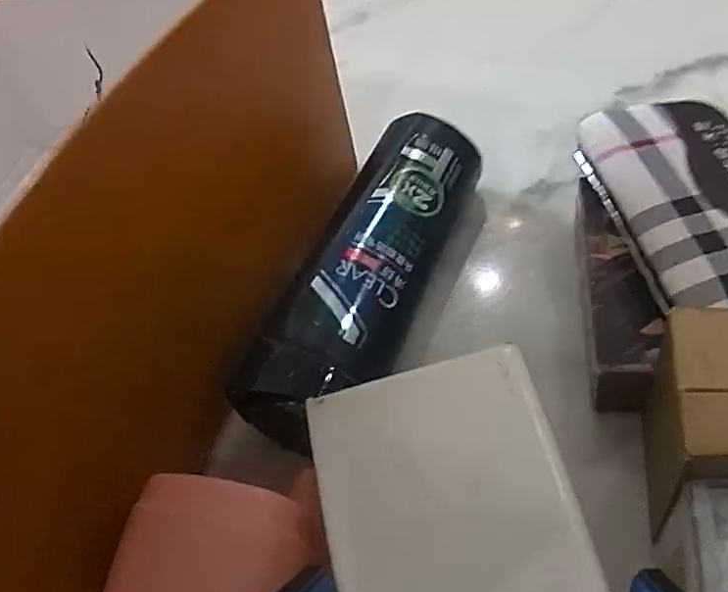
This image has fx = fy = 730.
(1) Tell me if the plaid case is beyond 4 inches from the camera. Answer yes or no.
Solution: yes
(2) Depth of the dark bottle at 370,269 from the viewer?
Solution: about 9 inches
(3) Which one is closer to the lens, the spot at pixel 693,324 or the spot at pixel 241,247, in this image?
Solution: the spot at pixel 693,324
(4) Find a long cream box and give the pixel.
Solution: 459,533
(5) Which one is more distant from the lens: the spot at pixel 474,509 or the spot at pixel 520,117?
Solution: the spot at pixel 520,117
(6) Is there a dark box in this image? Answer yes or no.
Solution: yes
